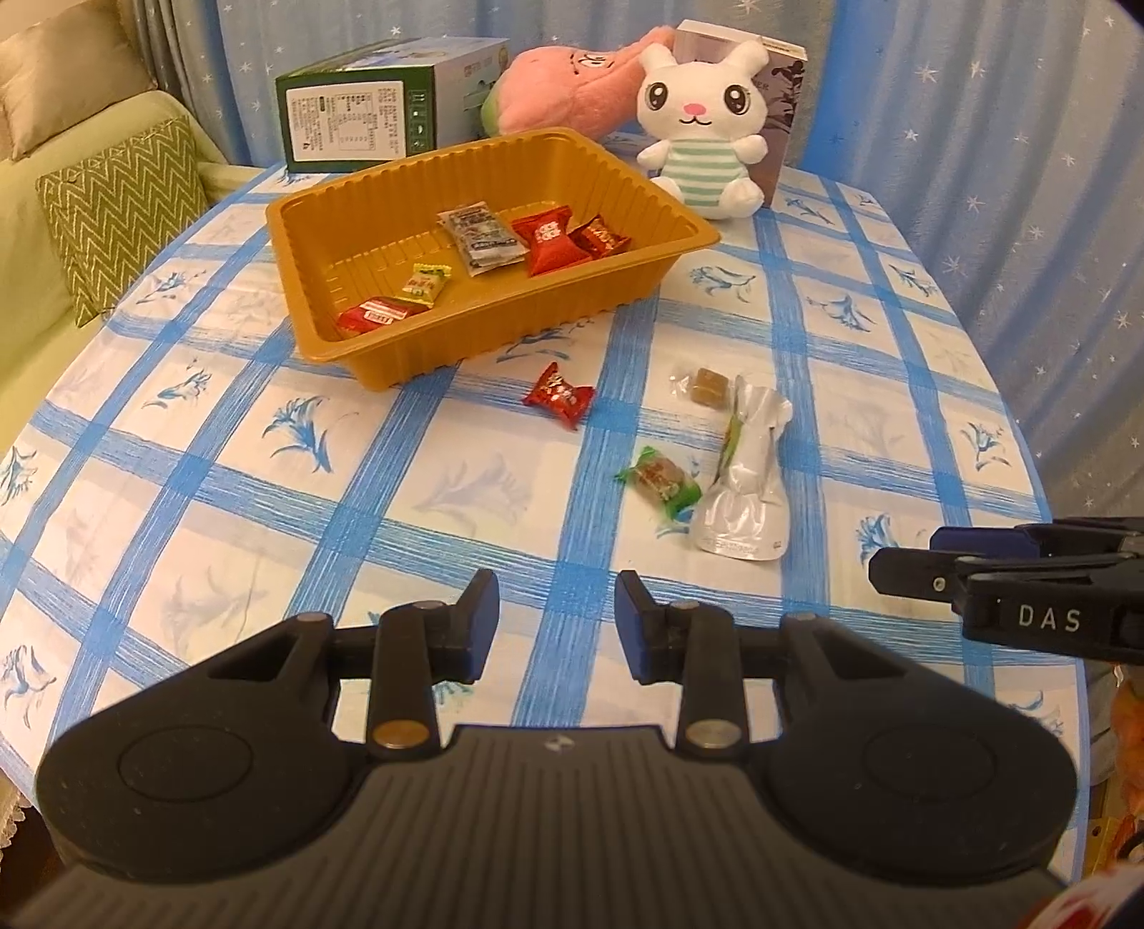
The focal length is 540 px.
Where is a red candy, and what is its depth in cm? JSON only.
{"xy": [560, 395], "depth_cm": 29.9}
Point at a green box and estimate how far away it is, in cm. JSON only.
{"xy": [380, 111], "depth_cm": 45.4}
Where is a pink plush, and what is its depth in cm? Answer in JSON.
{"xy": [565, 86], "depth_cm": 47.5}
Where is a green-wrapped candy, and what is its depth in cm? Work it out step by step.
Location: (662, 483)
Endpoints: (635, 460), (692, 507)
Size in pixels = sqrt((692 - 635)^2 + (507 - 460)^2) = 74 px
True size: about 3.9 cm
Depth = focal length * true size / size in pixels = 540 * 3.9 / 74 = 28.5 cm
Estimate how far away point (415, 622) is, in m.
0.090
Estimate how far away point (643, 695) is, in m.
0.215
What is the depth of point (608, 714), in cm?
20.9
